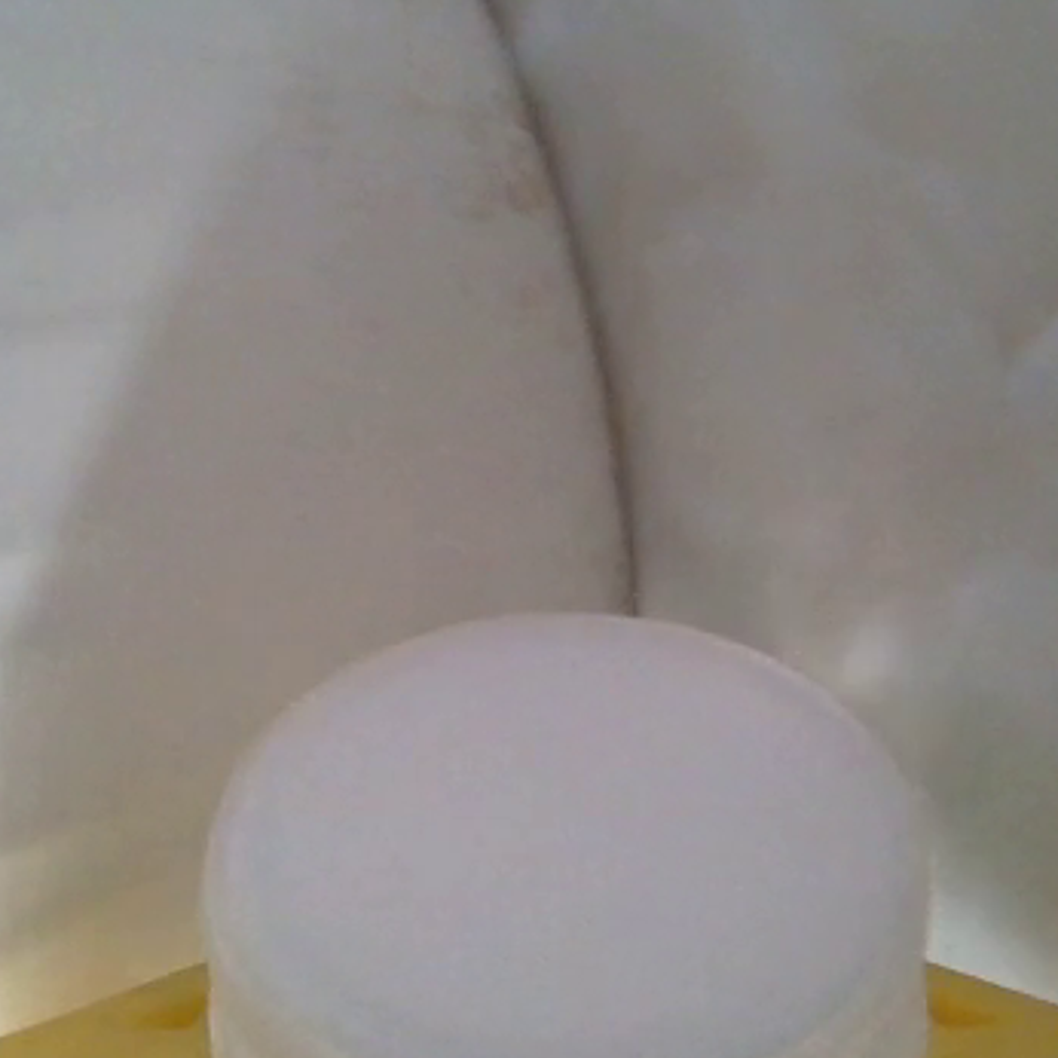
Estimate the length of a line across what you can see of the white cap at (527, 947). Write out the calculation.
True size: about 3.9 cm
Opposite edges: (206, 947), (924, 947)
Size in the image = 924 - 206 = 718 px
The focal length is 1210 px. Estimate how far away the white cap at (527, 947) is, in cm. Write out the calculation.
Distance = focal length * true size / size in the image = 1210 * 3.9 / 718 = 6.6 cm
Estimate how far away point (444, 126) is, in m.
0.104
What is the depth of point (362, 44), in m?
0.101
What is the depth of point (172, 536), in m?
0.087
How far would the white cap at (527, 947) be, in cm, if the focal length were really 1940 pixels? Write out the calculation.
Distance = focal length * true size / size in the image = 1940 * 3.9 / 718 = 10.5 cm
